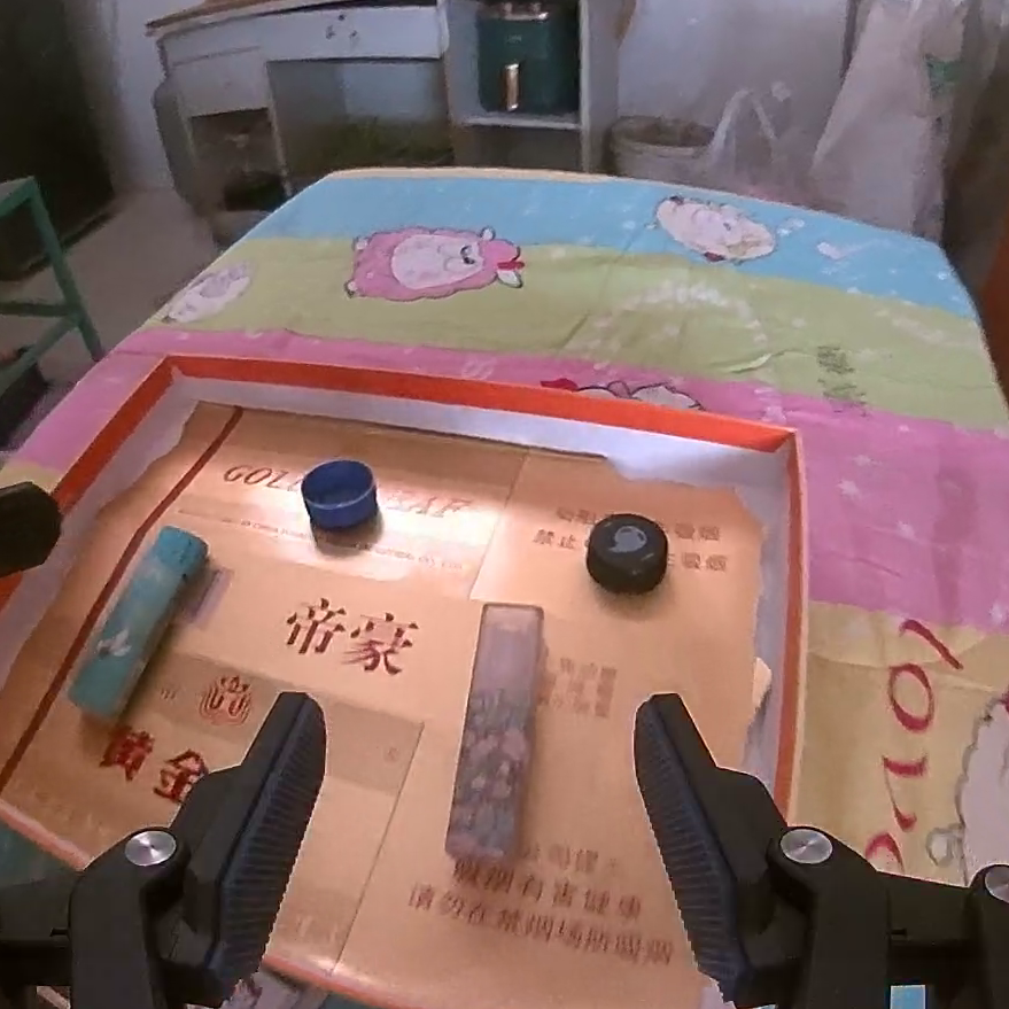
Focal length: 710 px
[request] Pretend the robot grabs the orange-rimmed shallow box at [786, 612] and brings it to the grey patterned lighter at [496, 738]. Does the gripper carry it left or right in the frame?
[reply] Left
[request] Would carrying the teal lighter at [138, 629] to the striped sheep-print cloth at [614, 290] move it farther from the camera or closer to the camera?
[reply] Farther
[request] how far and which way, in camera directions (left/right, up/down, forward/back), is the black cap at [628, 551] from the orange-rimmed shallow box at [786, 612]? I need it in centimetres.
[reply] Left by 5.0 cm, up by 2.0 cm, forward by 2.7 cm
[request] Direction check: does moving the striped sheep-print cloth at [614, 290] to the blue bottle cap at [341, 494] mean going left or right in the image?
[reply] Left
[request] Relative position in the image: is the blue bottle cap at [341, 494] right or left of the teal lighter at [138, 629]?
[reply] Right
